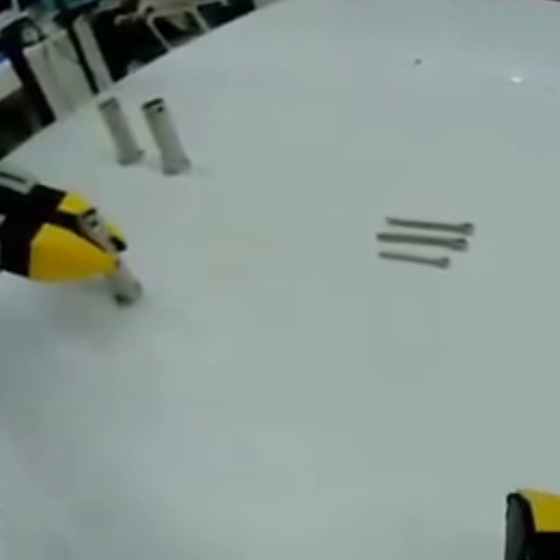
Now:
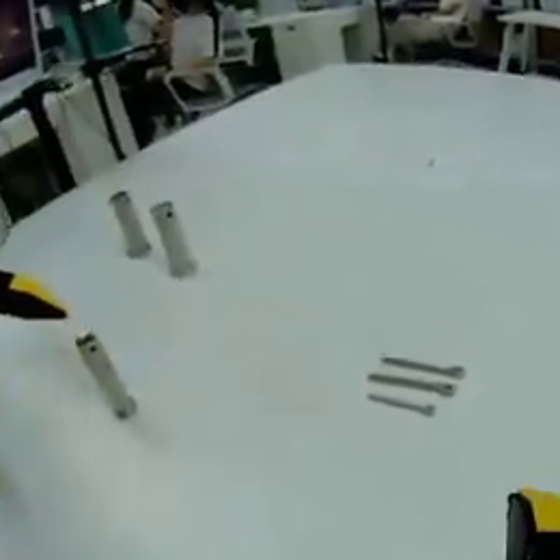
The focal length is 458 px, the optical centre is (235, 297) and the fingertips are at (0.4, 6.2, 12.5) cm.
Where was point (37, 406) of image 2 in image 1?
[41, 308]
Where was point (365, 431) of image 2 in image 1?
[378, 288]
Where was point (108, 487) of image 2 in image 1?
[117, 374]
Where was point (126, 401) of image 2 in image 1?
[130, 287]
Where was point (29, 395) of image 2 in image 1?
[32, 299]
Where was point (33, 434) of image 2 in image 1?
[37, 336]
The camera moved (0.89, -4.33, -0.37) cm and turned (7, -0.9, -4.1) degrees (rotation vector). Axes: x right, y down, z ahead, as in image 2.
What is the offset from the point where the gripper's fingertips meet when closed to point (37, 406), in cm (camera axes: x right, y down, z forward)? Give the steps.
Match in image 1: (41, 308)
Lens distortion: too large to triangulate
Estimated depth ≈ 30.0 cm
Right of the camera ≈ -14.2 cm
Down from the camera ≈ 7.8 cm
From the fingertips = (right, down, depth) - fingertips = (-14.2, 7.8, 30.0) - (0.4, 6.2, 12.5) = (-14.6, 1.6, 17.5) cm
Between the fingers? no
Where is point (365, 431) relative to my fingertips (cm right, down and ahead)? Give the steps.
Match in image 1: (378, 288)
Lens distortion: too large to triangulate
Estimated depth ≈ 23.1 cm
Right of the camera ≈ 7.0 cm
Down from the camera ≈ 7.2 cm
From the fingertips = (right, down, depth) - fingertips = (7.0, 7.2, 23.1) - (0.4, 6.2, 12.5) = (6.6, 1.0, 10.6) cm
Between the fingers? no
